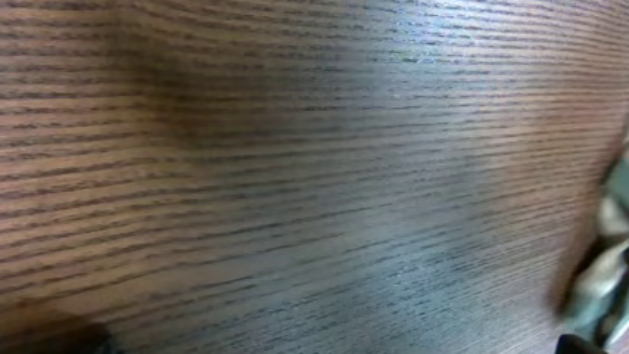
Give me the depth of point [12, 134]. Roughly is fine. about 0.08 m
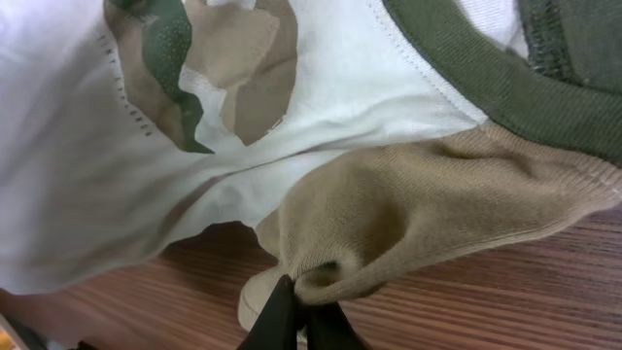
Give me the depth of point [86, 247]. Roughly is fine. about 0.19 m
